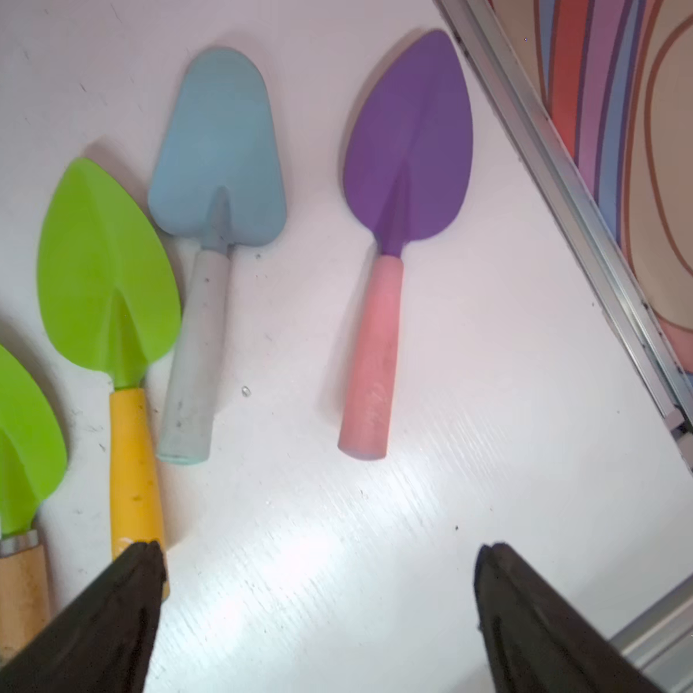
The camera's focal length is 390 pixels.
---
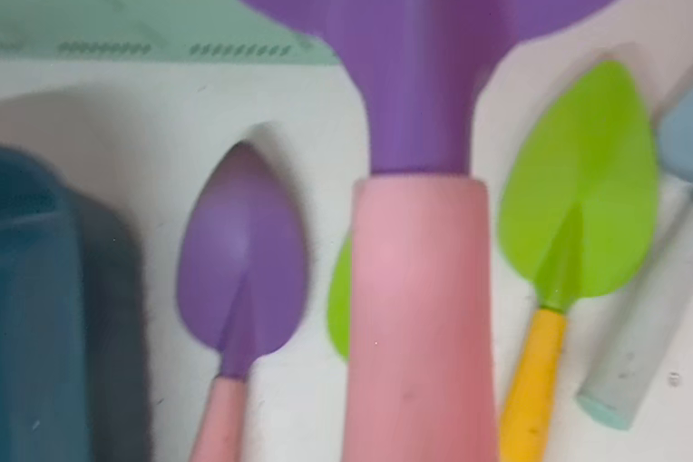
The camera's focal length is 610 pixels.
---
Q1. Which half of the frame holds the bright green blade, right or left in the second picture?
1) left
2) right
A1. 2)

